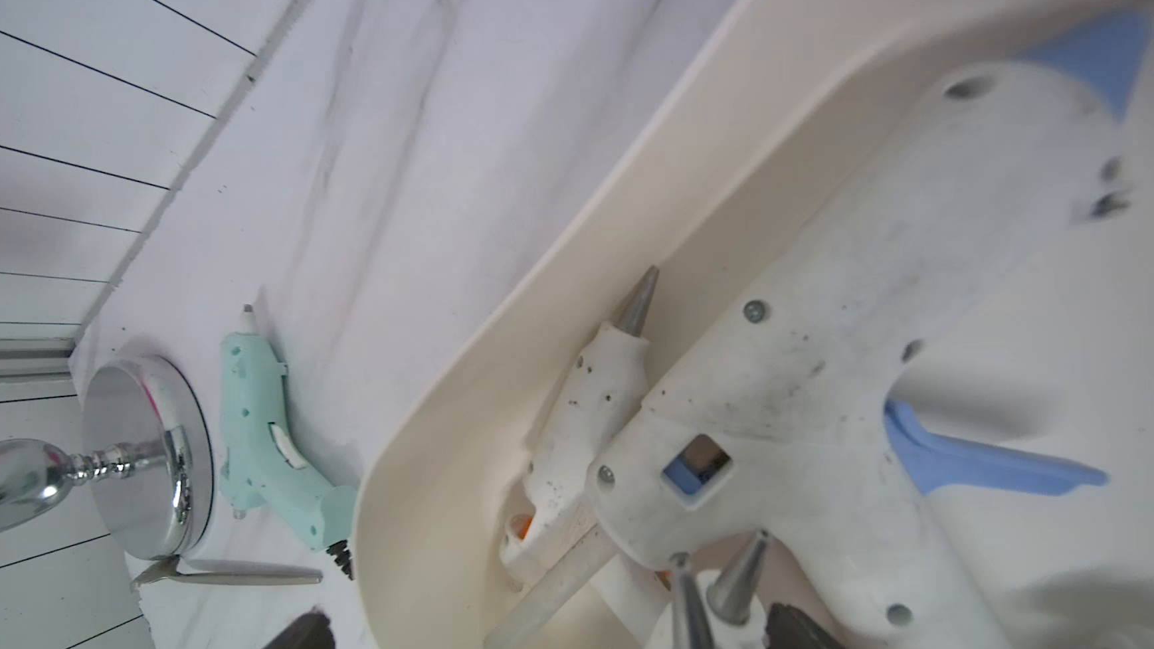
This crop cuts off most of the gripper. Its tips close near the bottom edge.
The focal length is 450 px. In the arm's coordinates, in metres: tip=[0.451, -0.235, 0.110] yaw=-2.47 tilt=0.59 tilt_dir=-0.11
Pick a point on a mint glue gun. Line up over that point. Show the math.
Mint glue gun: pixel (270, 475)
Spot straight below the gripper: (598, 542)
Error right in the picture ≈ -0.200 m
Error up in the picture ≈ -0.012 m, after correcting for the viewing angle (in raw pixels, the point is above the landing spot)
Picture right, in the arm's axes = (cos(yaw), sin(yaw)) = (cos(-2.47), sin(-2.47)) = (-0.783, -0.622)
Picture up, in the arm's axes = (-sin(yaw), cos(yaw)) = (0.622, -0.783)
Move = error right · picture right + error up · picture up = -0.200 · (-0.783, -0.622) + (-0.012) · (0.622, -0.783) = (0.149, 0.134) m
Target = tip + move = (0.451, -0.235) + (0.149, 0.134) = (0.600, -0.101) m
Distance to move = √(0.149² + 0.134²) = 0.200 m
Already lined up (within 0.02 m)? 0.200 ≥ 0.02, so no
